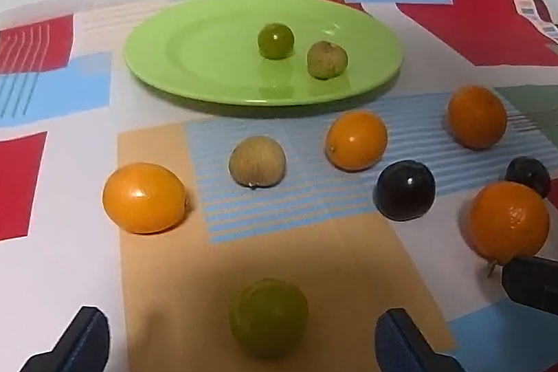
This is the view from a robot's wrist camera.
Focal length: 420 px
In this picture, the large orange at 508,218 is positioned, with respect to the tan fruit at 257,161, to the right.
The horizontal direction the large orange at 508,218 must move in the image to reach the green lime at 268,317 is left.
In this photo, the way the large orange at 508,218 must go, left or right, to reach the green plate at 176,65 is left.
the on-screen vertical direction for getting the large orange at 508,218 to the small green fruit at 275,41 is up
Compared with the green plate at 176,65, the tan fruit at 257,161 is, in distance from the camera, closer.
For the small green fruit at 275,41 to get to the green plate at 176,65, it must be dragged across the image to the left.
